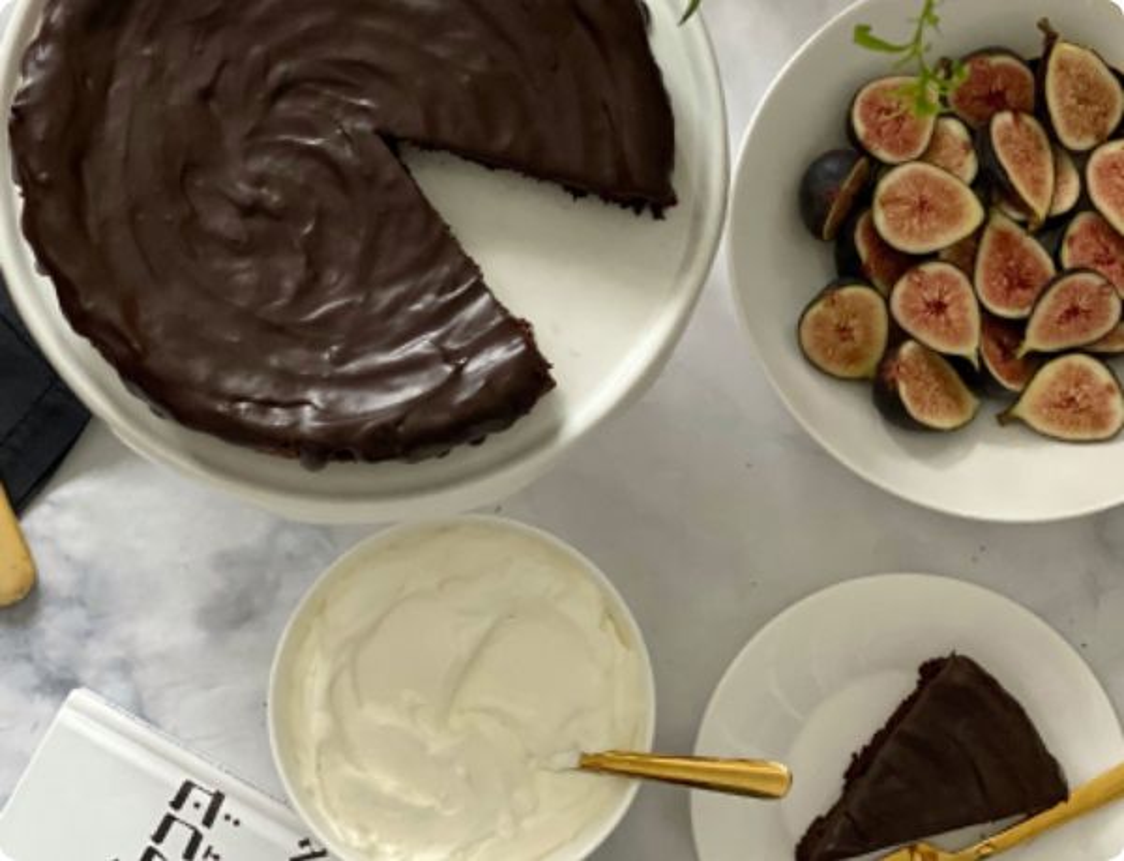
<question>Checking: how far is the halved fig at pixel x=1021, y=161 from my camera right now in centimetres?</question>
<answer>99.3 cm</answer>
<question>If I'm looking through this camera, how far away is the gold utensil handle at pixel x=695, y=772 in centimetres?</question>
<answer>98.0 cm</answer>
<question>How far into the scene is point x=512, y=470, counting from the camera in centimetres?</question>
<answer>87.8 cm</answer>
<question>How far is it from the gold utensil handle at pixel x=695, y=772 over to point x=512, y=470 in centimetres?</question>
<answer>17.0 cm</answer>
<question>Please tell me the depth of point x=684, y=42 as seen from the camera. (Unit: centimetres)</question>
<answer>89.3 cm</answer>
<question>What's the as-the-crow-flies distance from point x=544, y=169 to the halved fig at pixel x=1021, y=161 in centimetres?</question>
<answer>22.1 cm</answer>
